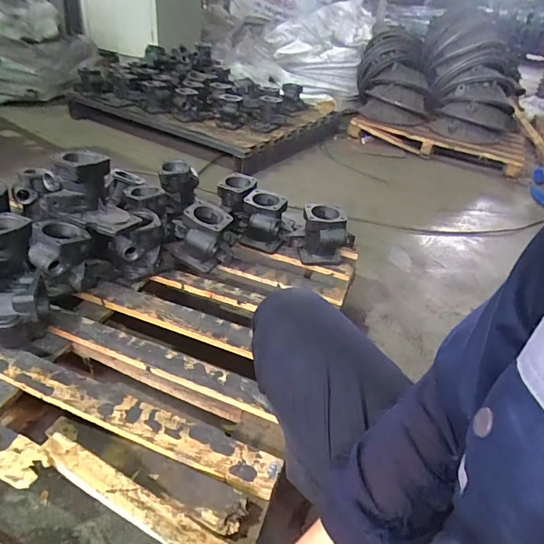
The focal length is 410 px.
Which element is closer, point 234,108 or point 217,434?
point 217,434

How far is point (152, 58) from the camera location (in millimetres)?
2181

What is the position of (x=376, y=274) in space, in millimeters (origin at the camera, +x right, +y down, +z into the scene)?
(319, 9, 1254)

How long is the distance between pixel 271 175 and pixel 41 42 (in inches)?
55.49

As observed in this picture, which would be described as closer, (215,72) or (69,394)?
(69,394)

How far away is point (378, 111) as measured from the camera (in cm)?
204.0

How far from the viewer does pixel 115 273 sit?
101.4 centimetres

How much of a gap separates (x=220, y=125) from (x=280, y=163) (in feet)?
1.076

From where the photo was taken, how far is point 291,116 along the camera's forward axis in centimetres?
204.8

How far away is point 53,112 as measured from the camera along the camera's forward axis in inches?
87.41

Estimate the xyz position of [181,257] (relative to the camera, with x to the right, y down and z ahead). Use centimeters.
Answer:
(-22.5, -3.7, 102.0)

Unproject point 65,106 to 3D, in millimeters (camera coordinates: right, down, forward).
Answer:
(-1138, -911, 2270)

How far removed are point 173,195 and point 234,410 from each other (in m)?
0.674

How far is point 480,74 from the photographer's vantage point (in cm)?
177.4

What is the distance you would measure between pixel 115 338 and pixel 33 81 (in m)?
2.088

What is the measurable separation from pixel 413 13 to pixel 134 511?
8.598ft

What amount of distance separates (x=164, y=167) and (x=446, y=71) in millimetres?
1442

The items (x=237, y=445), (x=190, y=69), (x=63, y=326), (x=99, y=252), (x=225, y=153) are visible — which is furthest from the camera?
(x=190, y=69)

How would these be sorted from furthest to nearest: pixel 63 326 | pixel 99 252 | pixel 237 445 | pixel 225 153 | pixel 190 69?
1. pixel 190 69
2. pixel 225 153
3. pixel 99 252
4. pixel 63 326
5. pixel 237 445

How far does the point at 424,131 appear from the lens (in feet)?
6.475

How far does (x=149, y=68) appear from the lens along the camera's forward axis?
212.8cm

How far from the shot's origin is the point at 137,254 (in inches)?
37.72

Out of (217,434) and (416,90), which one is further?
(416,90)
